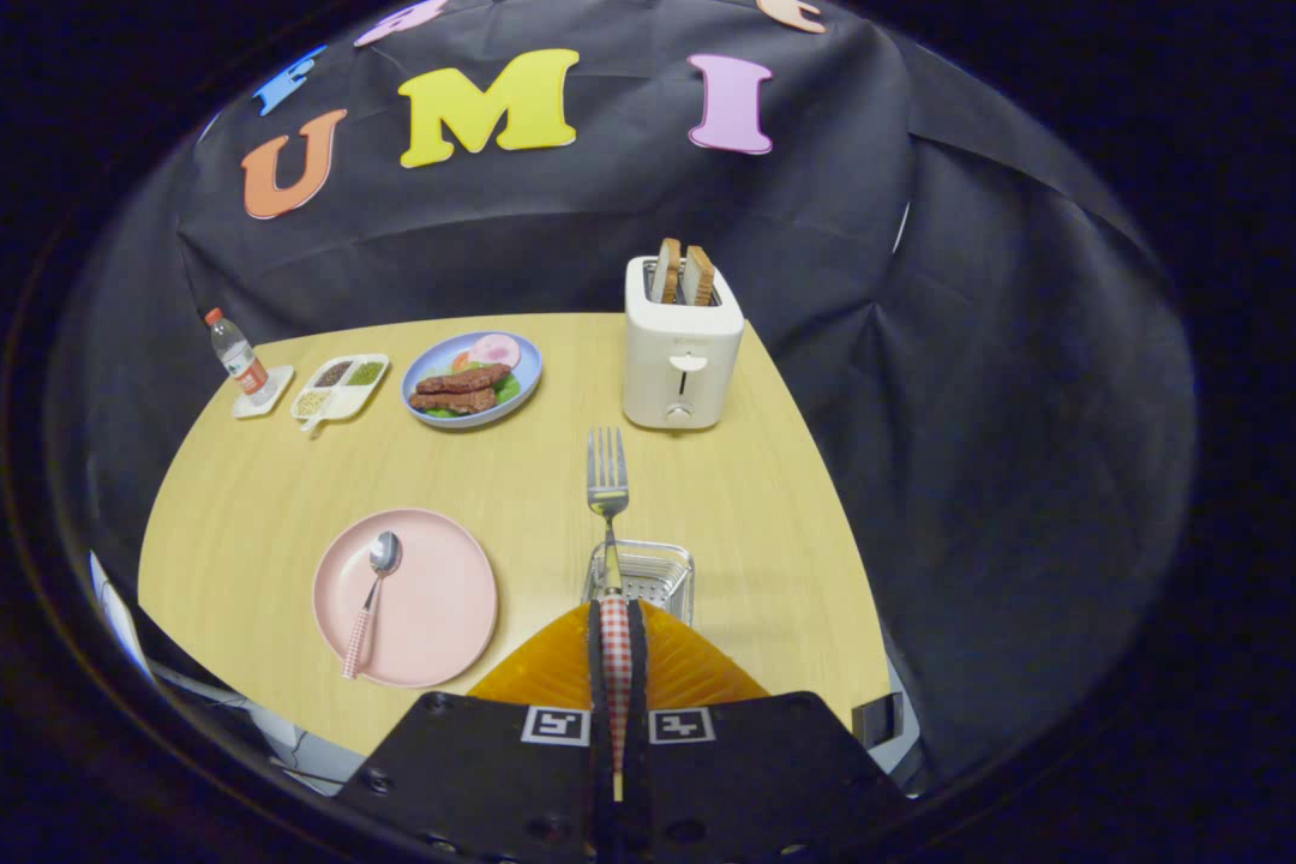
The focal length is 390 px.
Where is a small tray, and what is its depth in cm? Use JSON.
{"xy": [647, 571], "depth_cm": 31.9}
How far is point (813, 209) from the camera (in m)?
0.580
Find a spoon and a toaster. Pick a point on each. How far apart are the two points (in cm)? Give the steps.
Spoon: at (385, 547), depth ≈ 31.6 cm
Toaster: at (684, 337), depth ≈ 36.4 cm
Gap in the image plane ≈ 38.1 cm
Depth gap = 36.4 − 31.6 = 4.8 cm
Straight-line distance = √(gap in the image plane² + depth gap²) = √(38.1² + 4.8²) = 38.4 cm
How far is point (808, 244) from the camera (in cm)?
64.7
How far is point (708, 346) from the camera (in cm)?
37.1
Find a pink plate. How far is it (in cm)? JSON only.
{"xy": [433, 604], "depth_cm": 29.1}
